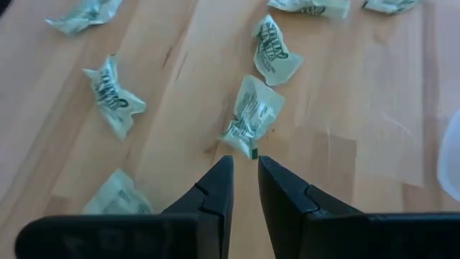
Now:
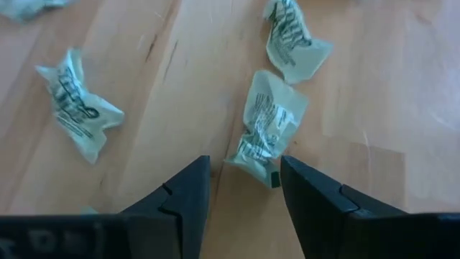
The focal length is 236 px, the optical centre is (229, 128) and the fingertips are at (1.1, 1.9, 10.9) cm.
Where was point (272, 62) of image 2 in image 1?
[257, 69]
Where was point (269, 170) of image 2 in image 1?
[251, 147]
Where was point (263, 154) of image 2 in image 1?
[246, 134]
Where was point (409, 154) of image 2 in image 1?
[360, 141]
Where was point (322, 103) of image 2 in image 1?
[295, 102]
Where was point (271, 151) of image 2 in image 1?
[253, 134]
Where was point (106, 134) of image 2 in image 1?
[133, 119]
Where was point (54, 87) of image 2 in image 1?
[97, 84]
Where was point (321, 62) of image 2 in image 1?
[295, 70]
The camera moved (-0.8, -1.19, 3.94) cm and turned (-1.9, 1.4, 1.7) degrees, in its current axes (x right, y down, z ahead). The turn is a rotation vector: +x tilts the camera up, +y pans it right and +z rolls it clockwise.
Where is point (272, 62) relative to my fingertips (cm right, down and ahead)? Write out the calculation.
Match in image 1: (257, 69)
Lens distortion: small
With the camera's turn undone = (257, 69) rotated by (1.9, -1.4, -1.7) degrees = (250, 60)
Parallax in x = 250 - 272 = -22 px
Pixels from centre = 250 - 229 = 21 px
Depth = (focal length · move right - pixels from centre · move ahead) / parallax = (236 · (-0.8) - 21 · 3.94) / (-22) = (-188.8 - 82.74) / (-22) = -271.54 / (-22) = 12.3 cm
Right of the camera = (x - centre x) · depth / focal length = (272 - 229) · 12.3 / 236 = 2.2 cm
Down from the camera = (y - centre y) · depth / focal length = (62 - 128) · 12.3 / 236 = -3.4 cm
Offset = (right, down, depth) - fingertips = (2.2, -3.4, 12.3) - (1.1, 1.9, 10.9) = (1.1, -5.3, 1.4) cm
Between the fingers? no
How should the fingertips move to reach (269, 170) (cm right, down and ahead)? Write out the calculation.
Match in image 1: (251, 147)
Lens distortion: small
With the camera's turn undone = (251, 147) rotated by (1.9, -1.4, -1.7) degrees = (246, 139)
Parallax in y = 139 - 170 = -31 px
Pixels from centre = 139 - 128 = 11 px
Depth = (focal length · move down - pixels from centre · move ahead) / parallax = (236 · (-1.19) - 11 · 3.94) / (-31) = (-280.84 - 43.34) / (-31) = -324.18 / (-31) = 10.5 cm
Right of the camera = (x - centre x) · depth / focal length = (269 - 229) · 10.5 / 236 = 1.8 cm
Down from the camera = (y - centre y) · depth / focal length = (170 - 128) · 10.5 / 236 = 1.9 cm
Offset = (right, down, depth) - fingertips = (1.8, 1.9, 10.5) - (1.1, 1.9, 10.9) = (0.7, 0.0, -0.4) cm
Between the fingers? yes
